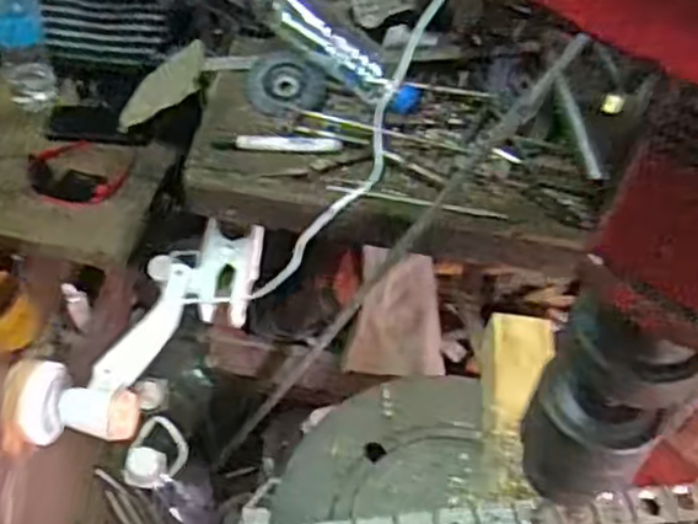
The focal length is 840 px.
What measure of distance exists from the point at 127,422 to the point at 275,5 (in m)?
0.495

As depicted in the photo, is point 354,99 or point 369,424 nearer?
point 369,424

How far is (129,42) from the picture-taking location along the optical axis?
1.342 m

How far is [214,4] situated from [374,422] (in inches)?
37.87

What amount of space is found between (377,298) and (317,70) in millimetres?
299

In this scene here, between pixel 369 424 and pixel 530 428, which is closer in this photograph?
pixel 530 428

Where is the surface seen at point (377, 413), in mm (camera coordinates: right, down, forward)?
(20, 106, 597)

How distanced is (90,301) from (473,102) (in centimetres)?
69.5

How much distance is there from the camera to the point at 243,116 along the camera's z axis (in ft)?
2.948

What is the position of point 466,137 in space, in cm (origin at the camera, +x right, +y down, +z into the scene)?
(12.8, -13.7, 93.4)

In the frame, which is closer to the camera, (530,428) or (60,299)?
(530,428)

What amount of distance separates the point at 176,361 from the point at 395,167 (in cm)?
52.8

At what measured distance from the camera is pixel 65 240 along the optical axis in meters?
1.285

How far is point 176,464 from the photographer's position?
105.8cm

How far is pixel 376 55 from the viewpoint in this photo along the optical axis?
36.71 inches

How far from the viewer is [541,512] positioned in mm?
470

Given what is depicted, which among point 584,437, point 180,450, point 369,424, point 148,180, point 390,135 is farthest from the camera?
point 148,180

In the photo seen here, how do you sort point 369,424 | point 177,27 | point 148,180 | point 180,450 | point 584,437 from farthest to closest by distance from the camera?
1. point 177,27
2. point 148,180
3. point 180,450
4. point 369,424
5. point 584,437

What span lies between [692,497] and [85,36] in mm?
1142

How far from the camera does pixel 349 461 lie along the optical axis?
578 millimetres

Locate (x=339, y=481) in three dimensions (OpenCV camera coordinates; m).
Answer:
(-0.007, 0.146, 0.569)

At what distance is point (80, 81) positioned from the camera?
1327 mm

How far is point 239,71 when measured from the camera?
3.113ft
